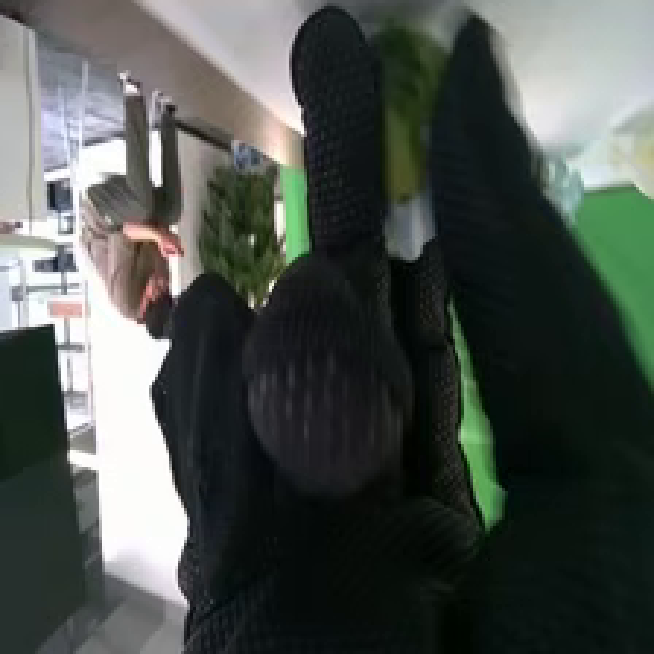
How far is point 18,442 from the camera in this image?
630 mm

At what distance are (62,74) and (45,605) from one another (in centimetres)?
199.8

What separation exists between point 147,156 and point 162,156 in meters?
0.165

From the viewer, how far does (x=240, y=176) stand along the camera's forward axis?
9.120 feet

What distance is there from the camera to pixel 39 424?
0.660 m

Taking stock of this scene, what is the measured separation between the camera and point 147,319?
2.006 meters

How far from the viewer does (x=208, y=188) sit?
2822 millimetres

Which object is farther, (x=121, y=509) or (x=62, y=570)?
(x=121, y=509)

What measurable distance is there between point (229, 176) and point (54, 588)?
7.759 feet

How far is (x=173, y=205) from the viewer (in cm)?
211.7

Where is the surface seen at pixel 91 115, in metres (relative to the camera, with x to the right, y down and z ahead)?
(-1.712, -0.846, 2.349)

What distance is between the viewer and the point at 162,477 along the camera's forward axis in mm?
2668

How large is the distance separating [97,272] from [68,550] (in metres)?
1.694

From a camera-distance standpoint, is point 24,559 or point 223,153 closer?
point 24,559

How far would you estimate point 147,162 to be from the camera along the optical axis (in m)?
1.955

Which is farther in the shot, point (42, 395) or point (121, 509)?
point (121, 509)

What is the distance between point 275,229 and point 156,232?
41.64 inches

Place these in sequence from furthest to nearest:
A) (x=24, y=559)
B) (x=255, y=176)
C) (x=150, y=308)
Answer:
(x=255, y=176)
(x=150, y=308)
(x=24, y=559)

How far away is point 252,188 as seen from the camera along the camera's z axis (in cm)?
278.0

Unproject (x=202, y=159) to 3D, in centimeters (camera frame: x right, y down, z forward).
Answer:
(-107.3, -78.5, 277.4)

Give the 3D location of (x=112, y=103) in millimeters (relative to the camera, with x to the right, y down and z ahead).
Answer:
(-1497, -855, 2248)

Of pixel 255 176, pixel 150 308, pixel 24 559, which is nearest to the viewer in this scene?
pixel 24 559

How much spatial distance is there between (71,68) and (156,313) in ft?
3.064
